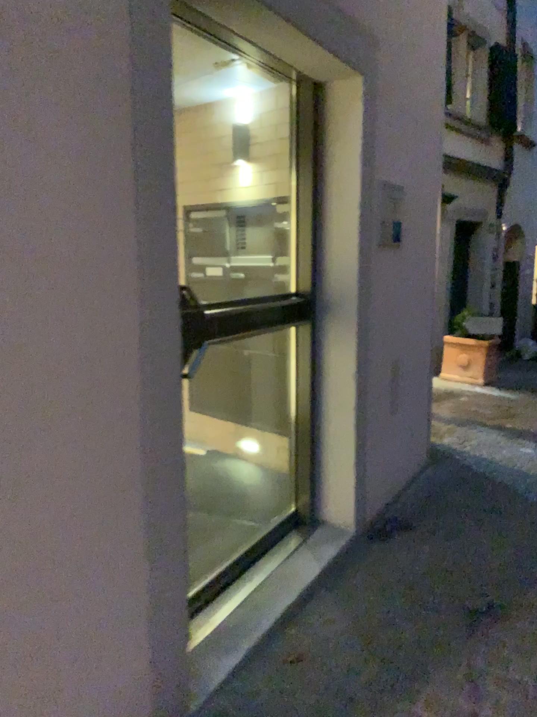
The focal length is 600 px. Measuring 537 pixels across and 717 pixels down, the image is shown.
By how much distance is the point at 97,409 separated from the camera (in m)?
1.31

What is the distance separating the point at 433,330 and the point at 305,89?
1906mm

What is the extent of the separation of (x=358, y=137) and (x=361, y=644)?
200cm

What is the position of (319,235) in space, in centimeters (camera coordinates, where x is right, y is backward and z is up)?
(23, -273, 52)

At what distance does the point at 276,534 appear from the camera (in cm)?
275

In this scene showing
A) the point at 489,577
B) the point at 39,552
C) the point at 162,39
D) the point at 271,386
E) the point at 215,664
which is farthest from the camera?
the point at 271,386

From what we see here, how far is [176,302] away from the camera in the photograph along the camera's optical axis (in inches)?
64.8

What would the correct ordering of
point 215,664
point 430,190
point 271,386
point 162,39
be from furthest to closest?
point 430,190 > point 271,386 > point 215,664 > point 162,39

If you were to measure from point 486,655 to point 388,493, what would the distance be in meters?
1.25

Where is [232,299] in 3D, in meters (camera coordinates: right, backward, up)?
(-0.14, -2.38, 0.20)

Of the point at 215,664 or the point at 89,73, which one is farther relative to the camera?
the point at 215,664

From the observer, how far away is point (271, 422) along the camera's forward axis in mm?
3037

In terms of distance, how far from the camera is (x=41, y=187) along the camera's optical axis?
3.72 feet

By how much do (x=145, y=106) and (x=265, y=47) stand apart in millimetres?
1021

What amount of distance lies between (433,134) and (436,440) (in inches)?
95.4

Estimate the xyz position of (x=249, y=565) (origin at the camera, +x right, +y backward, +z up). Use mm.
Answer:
(-77, -2510, -894)

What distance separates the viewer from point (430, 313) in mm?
3748

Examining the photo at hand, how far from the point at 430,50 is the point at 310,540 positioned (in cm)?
255

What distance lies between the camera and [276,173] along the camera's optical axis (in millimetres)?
2811

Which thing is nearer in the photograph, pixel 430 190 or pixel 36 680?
pixel 36 680

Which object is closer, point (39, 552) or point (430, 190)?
point (39, 552)

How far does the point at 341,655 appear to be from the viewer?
6.76 ft

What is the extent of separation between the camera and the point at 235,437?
4.02 m
